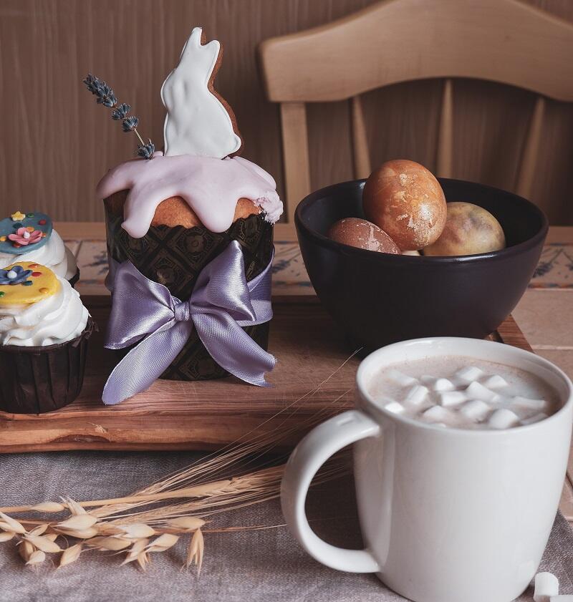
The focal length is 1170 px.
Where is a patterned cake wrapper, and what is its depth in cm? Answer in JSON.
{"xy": [185, 269], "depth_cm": 61.3}
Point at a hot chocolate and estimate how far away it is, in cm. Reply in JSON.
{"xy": [464, 393], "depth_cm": 50.1}
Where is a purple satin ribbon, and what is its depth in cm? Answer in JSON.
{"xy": [179, 321], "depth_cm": 62.1}
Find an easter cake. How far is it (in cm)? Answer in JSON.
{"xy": [188, 199], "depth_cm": 59.5}
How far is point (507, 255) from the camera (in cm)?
60.4
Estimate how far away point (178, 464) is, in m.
0.59
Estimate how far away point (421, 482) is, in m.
0.48
